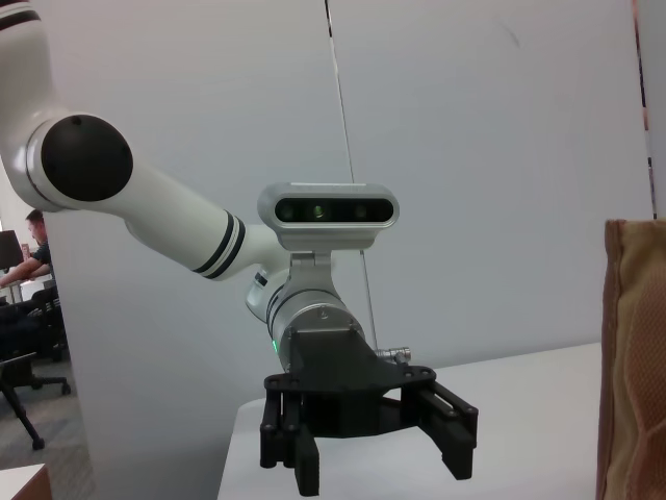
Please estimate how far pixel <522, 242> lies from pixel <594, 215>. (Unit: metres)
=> 0.106
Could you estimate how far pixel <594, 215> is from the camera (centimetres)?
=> 87.6
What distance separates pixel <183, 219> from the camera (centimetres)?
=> 49.8
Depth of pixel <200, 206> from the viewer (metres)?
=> 0.513
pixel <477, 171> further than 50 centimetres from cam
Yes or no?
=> yes
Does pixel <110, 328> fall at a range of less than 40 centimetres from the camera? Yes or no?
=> no
